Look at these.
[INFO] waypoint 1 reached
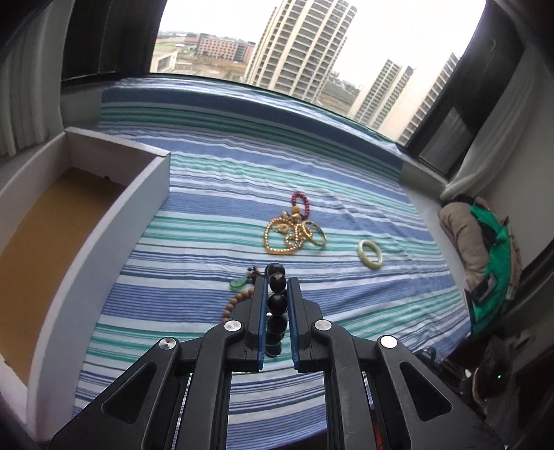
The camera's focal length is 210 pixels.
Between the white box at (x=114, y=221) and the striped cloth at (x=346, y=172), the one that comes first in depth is the white box.
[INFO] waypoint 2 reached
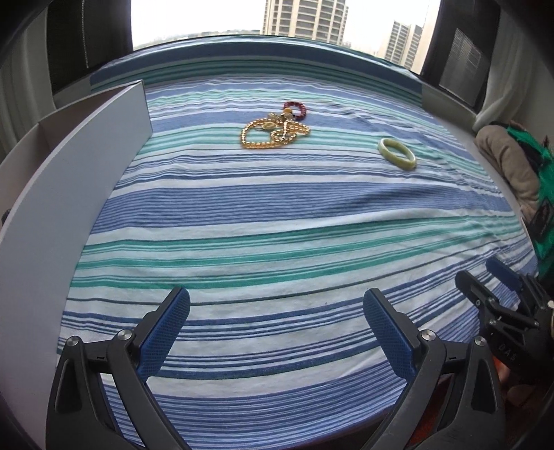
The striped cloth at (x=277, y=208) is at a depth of 21 cm.
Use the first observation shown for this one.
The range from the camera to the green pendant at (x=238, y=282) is 32 cm.
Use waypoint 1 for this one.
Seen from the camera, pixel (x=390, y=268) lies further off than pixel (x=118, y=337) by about 27 cm.
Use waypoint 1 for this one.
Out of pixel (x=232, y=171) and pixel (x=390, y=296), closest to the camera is pixel (x=390, y=296).
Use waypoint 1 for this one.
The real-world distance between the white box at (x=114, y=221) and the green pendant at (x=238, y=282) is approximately 20 cm.
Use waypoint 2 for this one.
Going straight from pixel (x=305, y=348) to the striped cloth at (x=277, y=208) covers 13 cm.
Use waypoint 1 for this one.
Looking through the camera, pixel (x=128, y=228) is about 25 cm away.
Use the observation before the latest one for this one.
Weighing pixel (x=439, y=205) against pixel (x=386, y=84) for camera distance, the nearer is pixel (x=386, y=84).
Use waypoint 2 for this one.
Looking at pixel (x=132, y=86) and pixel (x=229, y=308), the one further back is pixel (x=132, y=86).
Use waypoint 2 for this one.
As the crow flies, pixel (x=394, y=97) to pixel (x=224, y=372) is 89 cm.
